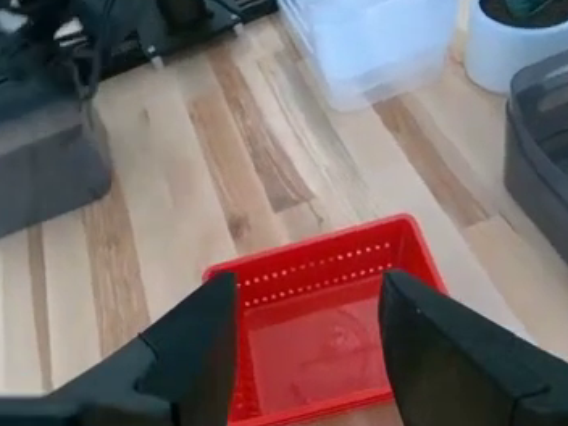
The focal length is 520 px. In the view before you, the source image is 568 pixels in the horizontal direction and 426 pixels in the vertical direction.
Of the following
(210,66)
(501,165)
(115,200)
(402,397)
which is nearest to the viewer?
(402,397)

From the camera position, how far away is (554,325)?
38.5 cm

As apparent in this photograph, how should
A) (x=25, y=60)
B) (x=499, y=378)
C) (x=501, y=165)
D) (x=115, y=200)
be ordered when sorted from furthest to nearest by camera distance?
(x=115, y=200) > (x=501, y=165) > (x=25, y=60) > (x=499, y=378)

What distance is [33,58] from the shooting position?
42.6cm

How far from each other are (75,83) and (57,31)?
0.183ft

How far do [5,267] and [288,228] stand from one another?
287 mm

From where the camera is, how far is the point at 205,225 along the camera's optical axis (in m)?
0.49

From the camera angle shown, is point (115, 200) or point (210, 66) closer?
point (115, 200)

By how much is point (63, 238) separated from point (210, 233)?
0.16m

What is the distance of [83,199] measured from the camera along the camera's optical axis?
0.53 m

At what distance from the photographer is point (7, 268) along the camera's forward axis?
507mm

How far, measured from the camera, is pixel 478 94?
0.52 m

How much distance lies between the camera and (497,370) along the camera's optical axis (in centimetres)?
6.7

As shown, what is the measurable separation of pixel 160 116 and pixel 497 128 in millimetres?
354

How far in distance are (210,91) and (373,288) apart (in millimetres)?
312

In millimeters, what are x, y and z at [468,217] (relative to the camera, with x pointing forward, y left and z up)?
(447, -154, -3)

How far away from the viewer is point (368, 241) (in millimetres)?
383

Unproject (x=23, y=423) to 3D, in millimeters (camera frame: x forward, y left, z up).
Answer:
(34, 17, -14)

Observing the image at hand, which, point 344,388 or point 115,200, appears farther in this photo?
point 115,200

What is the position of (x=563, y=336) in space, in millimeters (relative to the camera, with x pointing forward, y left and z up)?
(380, -198, -87)

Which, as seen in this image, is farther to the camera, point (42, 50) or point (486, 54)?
point (486, 54)

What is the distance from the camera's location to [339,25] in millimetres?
458

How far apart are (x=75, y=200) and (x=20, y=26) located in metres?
0.18
